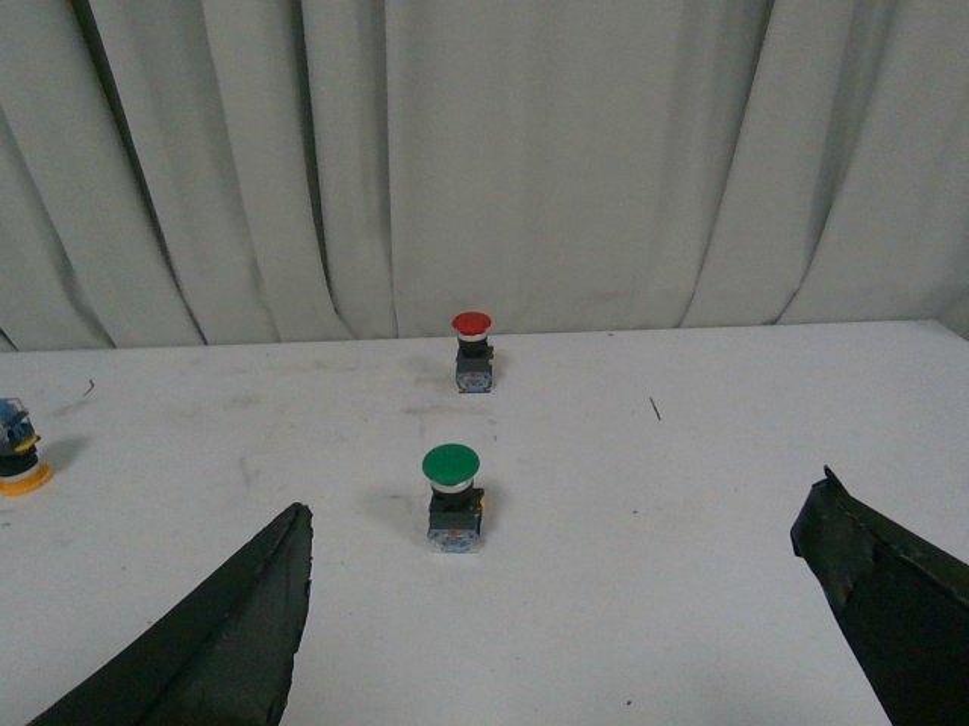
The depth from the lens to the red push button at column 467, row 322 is five hundred eighty-one millimetres.
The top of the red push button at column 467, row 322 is seventy-five millimetres above the table.
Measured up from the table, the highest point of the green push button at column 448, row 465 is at seventy-five millimetres.
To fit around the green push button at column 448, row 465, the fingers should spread thirty-seven millimetres.
